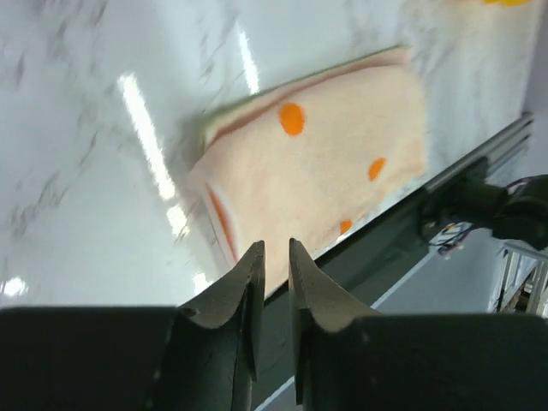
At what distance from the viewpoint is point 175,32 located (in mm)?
196

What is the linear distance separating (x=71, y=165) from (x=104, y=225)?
40 millimetres

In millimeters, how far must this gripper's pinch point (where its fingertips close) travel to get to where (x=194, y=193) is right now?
108

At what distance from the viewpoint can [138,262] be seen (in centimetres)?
22.4

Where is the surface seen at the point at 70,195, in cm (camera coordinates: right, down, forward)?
(-11.7, -0.6, 18.7)

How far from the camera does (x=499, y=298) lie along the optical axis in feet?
2.987

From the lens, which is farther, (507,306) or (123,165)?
(507,306)

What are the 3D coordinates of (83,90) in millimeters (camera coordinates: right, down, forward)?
(-104, -62, 176)

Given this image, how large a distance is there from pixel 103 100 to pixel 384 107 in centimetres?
24.7

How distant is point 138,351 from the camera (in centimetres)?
3.5

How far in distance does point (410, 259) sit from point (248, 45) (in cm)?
37.5

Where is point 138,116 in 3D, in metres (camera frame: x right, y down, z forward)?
(-0.083, -0.054, 0.197)

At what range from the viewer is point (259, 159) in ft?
0.820

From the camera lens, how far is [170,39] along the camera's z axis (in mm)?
196

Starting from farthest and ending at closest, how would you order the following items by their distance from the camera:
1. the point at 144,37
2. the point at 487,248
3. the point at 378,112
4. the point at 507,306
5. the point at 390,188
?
the point at 507,306, the point at 487,248, the point at 390,188, the point at 378,112, the point at 144,37

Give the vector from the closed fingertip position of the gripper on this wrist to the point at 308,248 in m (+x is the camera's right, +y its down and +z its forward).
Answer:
(0.030, 0.021, 0.171)

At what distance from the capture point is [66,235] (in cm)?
19.2

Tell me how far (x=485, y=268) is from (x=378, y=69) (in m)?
0.618

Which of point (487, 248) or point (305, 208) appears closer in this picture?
point (305, 208)

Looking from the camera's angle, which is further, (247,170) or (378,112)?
(378,112)

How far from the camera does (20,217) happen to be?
0.575 feet

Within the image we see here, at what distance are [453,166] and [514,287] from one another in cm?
73.4

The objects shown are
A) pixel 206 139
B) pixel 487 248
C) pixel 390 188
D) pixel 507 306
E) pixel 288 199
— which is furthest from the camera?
pixel 507 306

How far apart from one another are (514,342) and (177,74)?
0.214 m

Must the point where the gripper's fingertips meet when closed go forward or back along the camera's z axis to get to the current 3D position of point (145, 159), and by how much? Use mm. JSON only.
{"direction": "forward", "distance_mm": 58}

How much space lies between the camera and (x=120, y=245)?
0.213m

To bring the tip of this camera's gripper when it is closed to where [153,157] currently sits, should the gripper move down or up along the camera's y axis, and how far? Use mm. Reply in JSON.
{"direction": "up", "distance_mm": 50}
